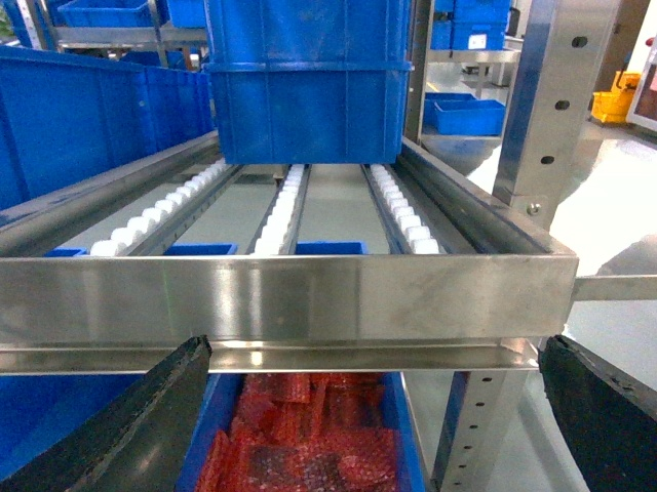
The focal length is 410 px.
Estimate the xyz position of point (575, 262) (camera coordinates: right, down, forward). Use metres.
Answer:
(0.163, 0.005, 0.279)

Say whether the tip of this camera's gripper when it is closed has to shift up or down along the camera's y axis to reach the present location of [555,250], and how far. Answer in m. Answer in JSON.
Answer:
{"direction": "up", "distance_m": 0.026}

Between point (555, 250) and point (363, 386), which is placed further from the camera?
point (363, 386)

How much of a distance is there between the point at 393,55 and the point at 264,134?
0.831 feet

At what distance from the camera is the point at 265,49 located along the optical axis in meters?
0.668

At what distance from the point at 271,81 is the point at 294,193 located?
0.819ft

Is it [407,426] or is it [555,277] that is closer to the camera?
[555,277]

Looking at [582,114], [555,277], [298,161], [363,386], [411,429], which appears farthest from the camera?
[363,386]

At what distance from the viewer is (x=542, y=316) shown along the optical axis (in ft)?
0.961

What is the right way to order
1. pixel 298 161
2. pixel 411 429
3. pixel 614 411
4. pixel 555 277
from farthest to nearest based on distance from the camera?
pixel 298 161
pixel 411 429
pixel 555 277
pixel 614 411

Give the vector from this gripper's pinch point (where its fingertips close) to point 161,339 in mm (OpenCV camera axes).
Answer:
(-137, 40, 202)

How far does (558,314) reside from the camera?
0.961 ft

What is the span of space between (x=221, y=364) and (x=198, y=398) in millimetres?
205

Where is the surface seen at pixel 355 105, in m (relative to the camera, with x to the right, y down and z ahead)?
(0.034, -0.255, 0.694)

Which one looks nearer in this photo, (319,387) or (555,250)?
(555,250)

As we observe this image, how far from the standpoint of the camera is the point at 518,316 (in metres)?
0.292

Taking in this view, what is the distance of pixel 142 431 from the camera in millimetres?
70

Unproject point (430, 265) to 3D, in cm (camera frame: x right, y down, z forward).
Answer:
(6.4, 0.7, 27.7)

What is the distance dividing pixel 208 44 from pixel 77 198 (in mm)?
365

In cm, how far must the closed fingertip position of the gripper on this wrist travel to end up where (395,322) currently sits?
19.6

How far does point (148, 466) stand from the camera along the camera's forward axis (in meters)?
0.076

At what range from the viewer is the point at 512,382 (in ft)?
1.836

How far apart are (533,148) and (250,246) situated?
273 millimetres

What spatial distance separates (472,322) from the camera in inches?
11.56

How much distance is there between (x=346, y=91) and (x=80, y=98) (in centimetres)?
38.9

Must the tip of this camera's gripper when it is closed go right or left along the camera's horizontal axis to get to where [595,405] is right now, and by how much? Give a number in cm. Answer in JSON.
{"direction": "right", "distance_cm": 4.4}

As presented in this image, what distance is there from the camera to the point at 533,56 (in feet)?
1.143
